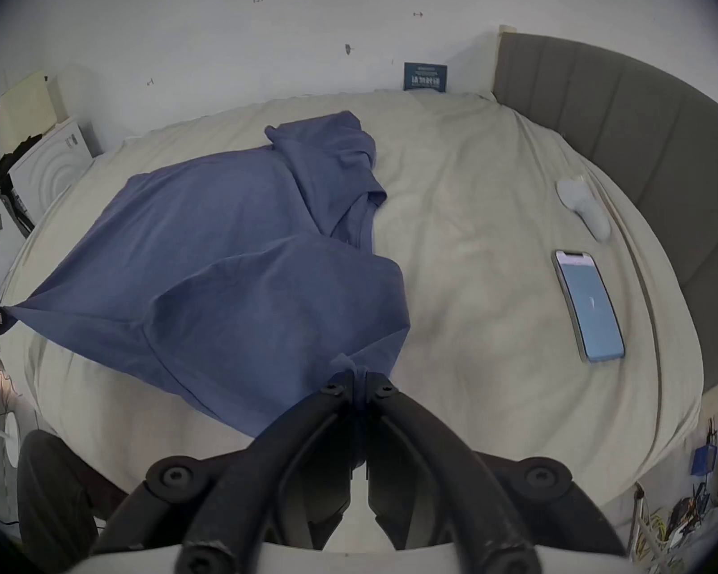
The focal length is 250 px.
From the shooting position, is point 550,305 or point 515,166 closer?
point 550,305

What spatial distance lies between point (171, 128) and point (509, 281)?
4.167 ft

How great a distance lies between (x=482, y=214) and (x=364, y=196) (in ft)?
0.504

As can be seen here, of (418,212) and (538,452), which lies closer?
(538,452)

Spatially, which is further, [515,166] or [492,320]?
[515,166]

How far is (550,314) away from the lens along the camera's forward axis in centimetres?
21.0

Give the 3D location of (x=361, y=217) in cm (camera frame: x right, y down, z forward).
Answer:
(0.3, -7.9, 28.1)

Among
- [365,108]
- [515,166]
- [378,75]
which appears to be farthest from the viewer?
[378,75]

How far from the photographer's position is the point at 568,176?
32.2 centimetres

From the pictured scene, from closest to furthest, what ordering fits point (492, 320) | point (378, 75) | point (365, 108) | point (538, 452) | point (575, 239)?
point (538, 452), point (492, 320), point (575, 239), point (365, 108), point (378, 75)

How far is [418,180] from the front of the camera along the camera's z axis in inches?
13.19

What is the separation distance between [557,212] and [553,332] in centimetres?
20.4

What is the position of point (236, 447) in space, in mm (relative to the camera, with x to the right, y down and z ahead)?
(-96, 128, 161)

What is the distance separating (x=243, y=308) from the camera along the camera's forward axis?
7.14 inches

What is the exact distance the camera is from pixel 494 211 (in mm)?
294

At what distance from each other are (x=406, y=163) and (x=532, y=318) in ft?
0.948

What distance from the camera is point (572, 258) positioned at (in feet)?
0.791

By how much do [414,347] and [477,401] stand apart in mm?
69

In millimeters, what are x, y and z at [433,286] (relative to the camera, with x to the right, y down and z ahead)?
(72, 0, 240)

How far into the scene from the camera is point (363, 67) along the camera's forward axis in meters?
0.747

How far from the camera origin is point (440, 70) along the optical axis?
733mm

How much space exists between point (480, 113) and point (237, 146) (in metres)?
0.617

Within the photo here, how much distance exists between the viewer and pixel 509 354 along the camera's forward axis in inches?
7.66
